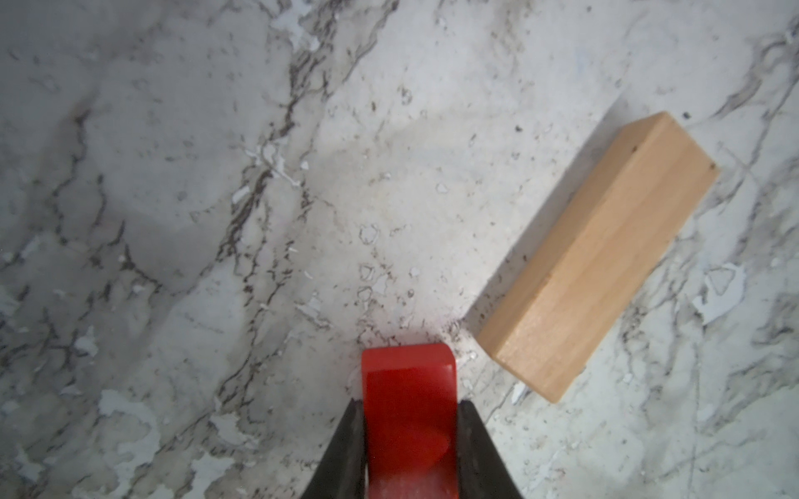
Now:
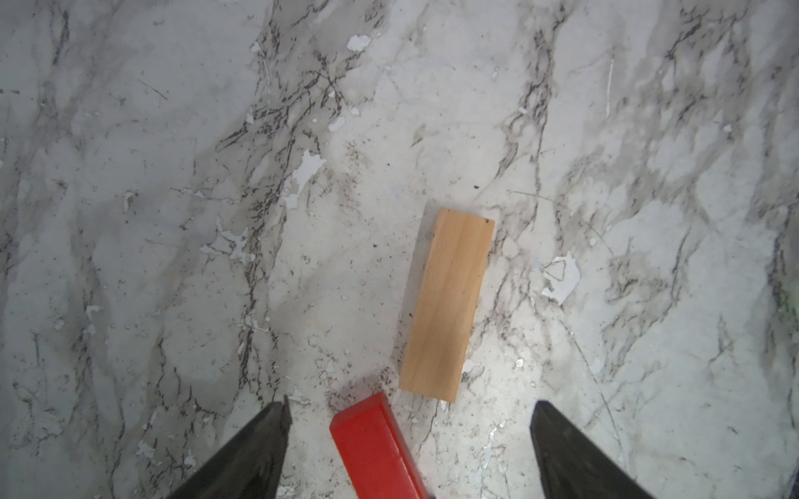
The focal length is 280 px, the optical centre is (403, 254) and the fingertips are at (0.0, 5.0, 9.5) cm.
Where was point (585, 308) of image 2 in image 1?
[727, 341]
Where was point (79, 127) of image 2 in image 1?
out of view
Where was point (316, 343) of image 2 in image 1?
[372, 240]
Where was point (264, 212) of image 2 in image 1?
out of view
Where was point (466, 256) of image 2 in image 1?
[663, 205]
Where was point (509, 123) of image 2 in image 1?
[766, 46]
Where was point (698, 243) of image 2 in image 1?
out of view
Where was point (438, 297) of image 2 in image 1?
[601, 247]
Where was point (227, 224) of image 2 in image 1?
out of view
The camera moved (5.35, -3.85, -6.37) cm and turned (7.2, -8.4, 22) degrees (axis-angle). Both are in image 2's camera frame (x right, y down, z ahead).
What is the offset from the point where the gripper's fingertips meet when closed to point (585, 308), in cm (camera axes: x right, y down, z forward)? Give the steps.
Match in image 1: (727, 341)
Lens distortion: small
With the camera's turn undone = (727, 341) rotated by (-7.2, 8.4, -22) degrees = (873, 232)
Disparity in x = 873 - 585 = 288 px
Pixels from centre = 873 - 403 = 470 px
Depth = (focal length × move right - pixels from centre × move ahead) / disparity = (280 × 5.35 - 470 × (-6.37)) / 288 = (1498 - (-2993.9)) / 288 = 4491.9 / 288 = 15.6 cm
Right of the camera ≈ 10.2 cm
Down from the camera ≈ 2.8 cm
From the fingertips = (right, down, depth) - fingertips = (10.2, 2.8, 15.6) - (0.0, 5.0, 9.5) = (10.2, -2.2, 6.1) cm
If I closed now, would that point be between the fingertips? no
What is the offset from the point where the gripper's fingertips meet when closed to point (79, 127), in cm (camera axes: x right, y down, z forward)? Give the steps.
Match in image 1: out of view, so can't triangulate
Estimated depth ≈ 16.1 cm
Right of the camera ≈ -18.6 cm
Down from the camera ≈ -6.9 cm
From the fingertips = (right, down, depth) - fingertips = (-18.6, -6.9, 16.1) - (0.0, 5.0, 9.5) = (-18.6, -11.9, 6.6) cm
If I closed now, would that point be between the fingertips? no
